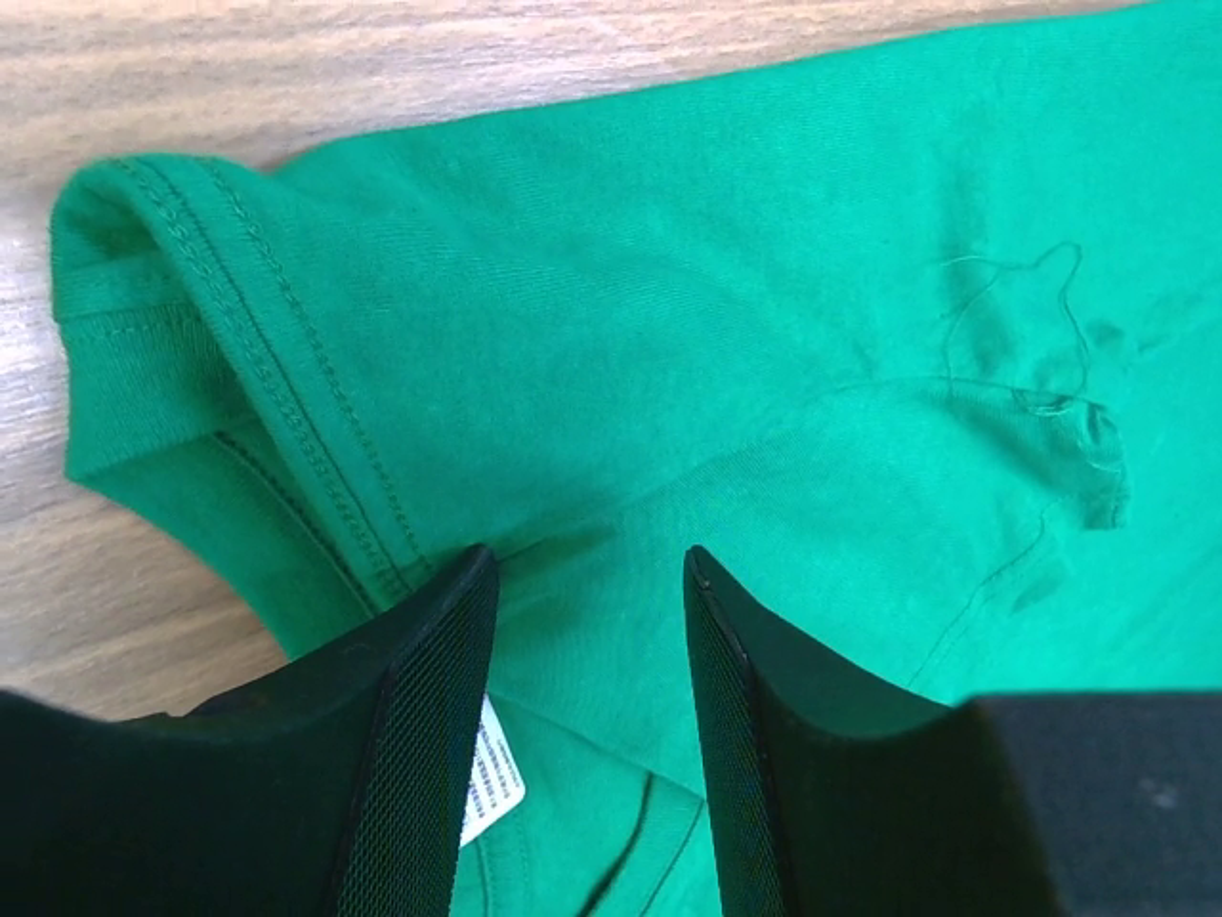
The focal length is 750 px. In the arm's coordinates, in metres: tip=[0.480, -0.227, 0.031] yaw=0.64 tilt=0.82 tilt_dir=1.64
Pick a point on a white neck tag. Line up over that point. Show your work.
White neck tag: pixel (493, 782)
Where the gripper would land: (566, 537)
Gap right in the picture ≈ -0.020 m
Gap up in the picture ≈ -0.050 m
Picture right, in the arm's axes = (cos(yaw), sin(yaw)) = (cos(0.64), sin(0.64)) = (0.802, 0.597)
Picture up, in the arm's axes = (-sin(yaw), cos(yaw)) = (-0.597, 0.802)
Move = gap right × picture right + gap up × picture up = -0.020 × (0.802, 0.597) + (-0.050) × (-0.597, 0.802) = (0.014, -0.052) m
Goal = tip + move = (0.480, -0.227) + (0.014, -0.052) = (0.494, -0.279) m
Distance to move = √(0.014² + (-0.052)²) = 0.054 m
Lined up before moving (within 0.02 m)? 0.054 ≥ 0.02, so no
